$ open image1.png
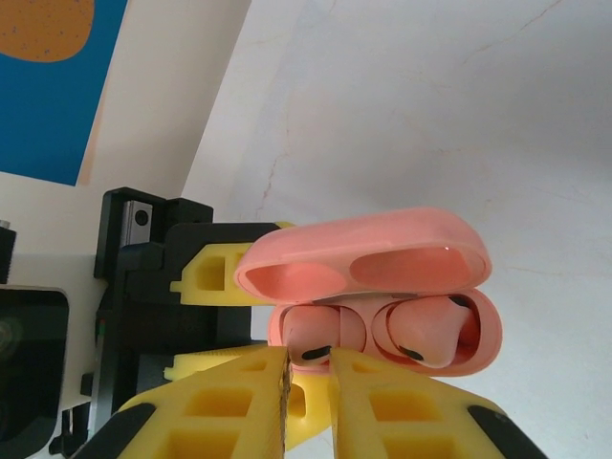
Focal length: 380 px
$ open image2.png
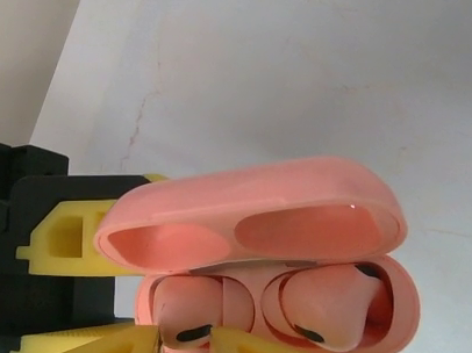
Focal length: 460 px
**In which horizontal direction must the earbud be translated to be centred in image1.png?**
left

